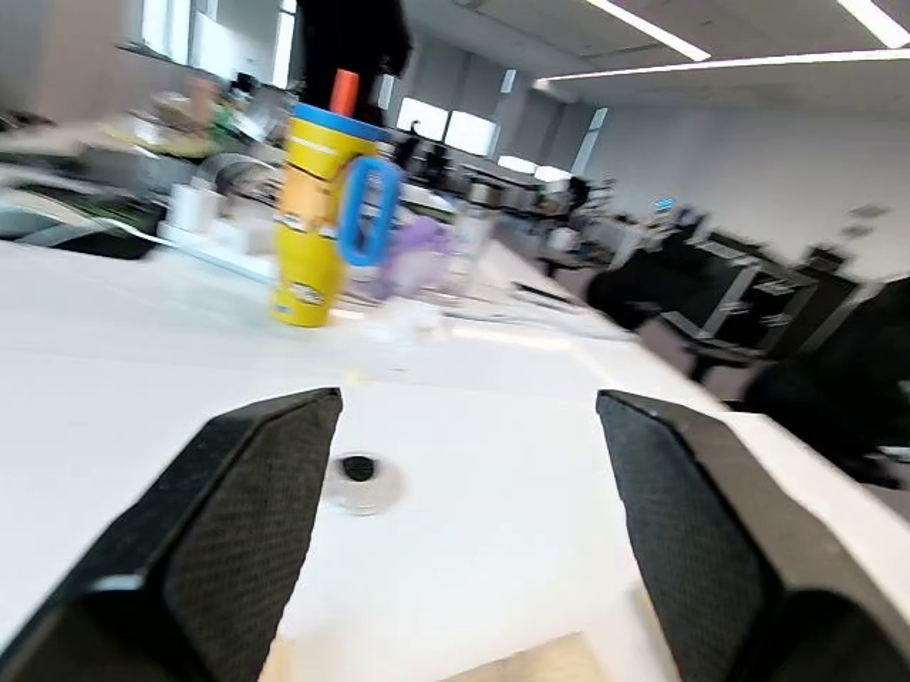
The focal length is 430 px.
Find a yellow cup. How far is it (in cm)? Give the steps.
Pixel: (327, 141)
Opposite edges: (280, 319), (343, 116)
Apparent size = sqrt((343 - 280)^2 + (319 - 116)^2) = 213 px
Actual size: about 21.2 cm
Depth = focal length * actual size / apparent size = 430 * 21.2 / 213 = 42.8 cm
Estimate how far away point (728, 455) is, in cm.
6.5
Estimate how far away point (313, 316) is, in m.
0.472
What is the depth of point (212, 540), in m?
0.055
